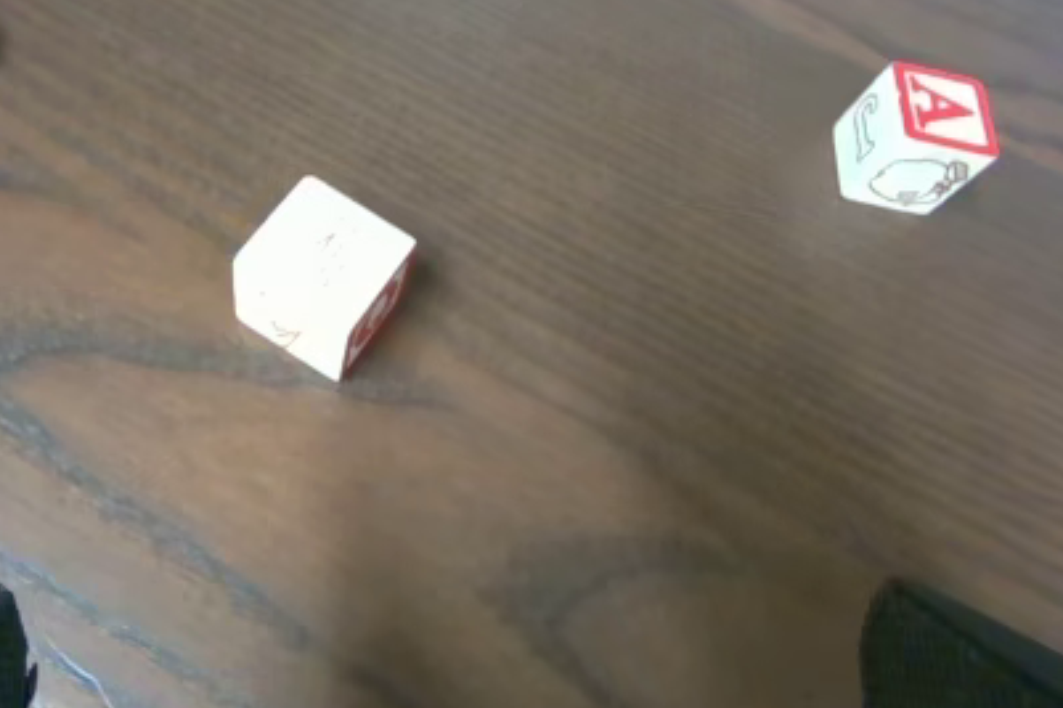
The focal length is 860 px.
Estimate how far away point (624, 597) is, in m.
0.20
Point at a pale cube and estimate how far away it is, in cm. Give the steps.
Position in the image: (918, 136)
Edges: (901, 211), (933, 69)
Span in pixels = √((933 − 901)² + (211 − 69)²) = 146 px
True span ≈ 4.2 cm
Distance from the camera = focal length × true span ÷ span in pixels = 860 × 4.2 ÷ 146 = 24.7 cm
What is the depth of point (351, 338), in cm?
18.9
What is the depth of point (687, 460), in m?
0.21
